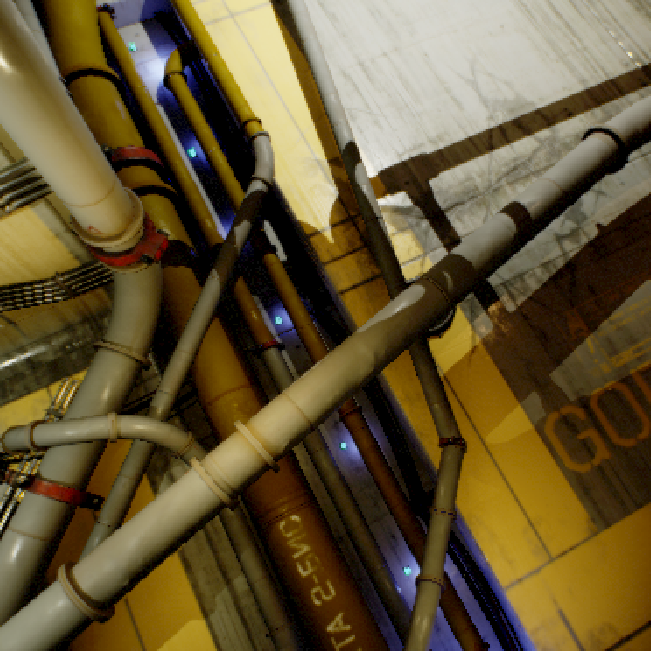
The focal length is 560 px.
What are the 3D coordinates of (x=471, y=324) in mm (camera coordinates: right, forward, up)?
(1905, 7093, -6)

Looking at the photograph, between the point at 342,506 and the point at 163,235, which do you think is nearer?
the point at 163,235

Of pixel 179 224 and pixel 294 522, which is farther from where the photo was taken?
pixel 179 224

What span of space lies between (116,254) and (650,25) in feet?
29.8

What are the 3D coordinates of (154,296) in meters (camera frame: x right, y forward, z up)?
(-1.84, 6.36, 0.29)

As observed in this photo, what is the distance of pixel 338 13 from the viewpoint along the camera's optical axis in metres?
9.22

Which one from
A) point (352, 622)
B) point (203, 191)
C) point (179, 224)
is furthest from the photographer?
point (203, 191)

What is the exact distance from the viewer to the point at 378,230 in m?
7.12

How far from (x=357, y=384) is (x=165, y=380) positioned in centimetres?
228

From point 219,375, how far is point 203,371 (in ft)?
0.66

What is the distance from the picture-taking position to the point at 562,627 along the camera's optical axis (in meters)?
5.68

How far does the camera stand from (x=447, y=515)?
19.0 feet

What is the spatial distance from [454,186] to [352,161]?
152 cm

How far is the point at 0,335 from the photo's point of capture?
6.87 m

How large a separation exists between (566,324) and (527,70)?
425cm

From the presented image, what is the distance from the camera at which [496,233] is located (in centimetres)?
619

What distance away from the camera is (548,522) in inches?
240

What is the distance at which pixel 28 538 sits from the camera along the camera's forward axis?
18.3 ft

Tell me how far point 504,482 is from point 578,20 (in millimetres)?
7590

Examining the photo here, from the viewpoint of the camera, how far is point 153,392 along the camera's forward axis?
6830 millimetres

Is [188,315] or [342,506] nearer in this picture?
[342,506]

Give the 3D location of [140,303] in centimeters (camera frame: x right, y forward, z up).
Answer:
(-197, 630, 21)

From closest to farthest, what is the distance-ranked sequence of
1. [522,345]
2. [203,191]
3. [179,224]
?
1. [522,345]
2. [179,224]
3. [203,191]
